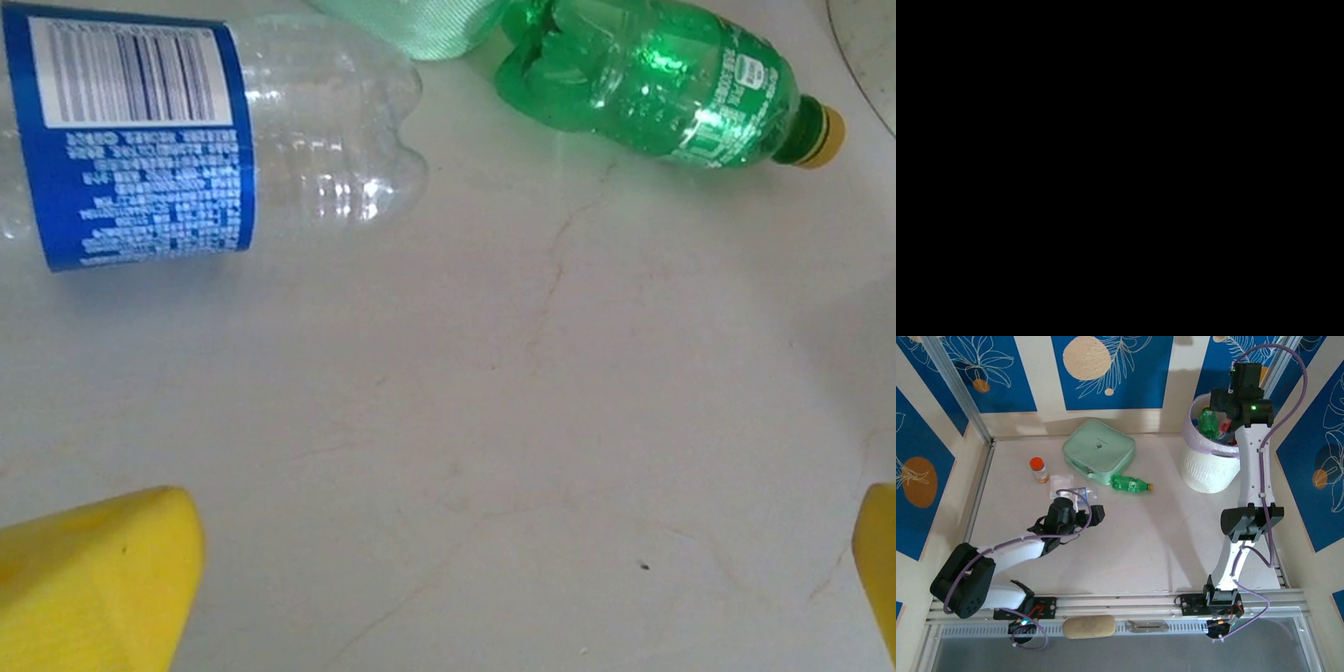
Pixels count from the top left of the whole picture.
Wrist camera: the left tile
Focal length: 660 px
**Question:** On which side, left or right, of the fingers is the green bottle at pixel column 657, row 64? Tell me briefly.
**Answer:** Going by the photo, right.

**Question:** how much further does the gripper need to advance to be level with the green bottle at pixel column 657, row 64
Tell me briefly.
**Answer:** 0.174 m or so.

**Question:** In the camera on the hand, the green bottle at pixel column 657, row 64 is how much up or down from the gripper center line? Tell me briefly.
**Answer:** 0.040 m up relative to the gripper axis.

